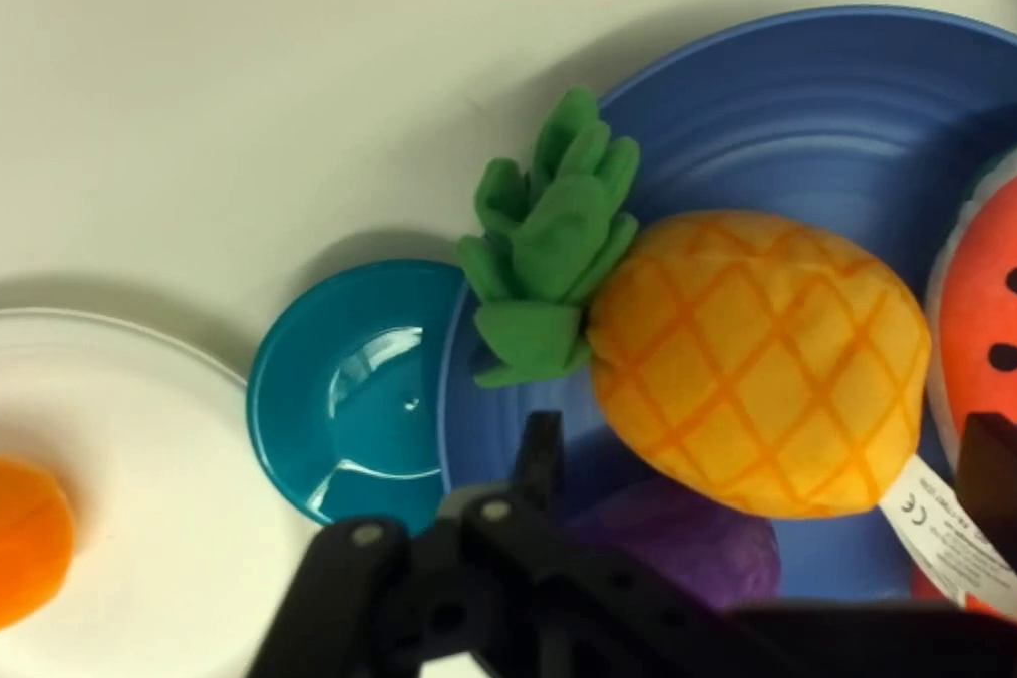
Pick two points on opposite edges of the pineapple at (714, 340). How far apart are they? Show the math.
True size: about 12.8 cm
Edge pixels: (478, 207), (912, 453)
Apparent size = sqrt((912 - 478)^2 + (453 - 207)^2) = 499 px
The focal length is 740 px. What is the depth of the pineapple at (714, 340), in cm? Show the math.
Distance from the camera = focal length * true size / apparent size = 740 * 12.8 / 499 = 19.0 cm
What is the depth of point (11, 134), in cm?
22.9
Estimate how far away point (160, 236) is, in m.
0.24
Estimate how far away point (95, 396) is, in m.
0.24
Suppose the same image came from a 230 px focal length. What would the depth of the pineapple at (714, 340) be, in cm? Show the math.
Distance from the camera = focal length * true size / apparent size = 230 * 12.8 / 499 = 5.9 cm
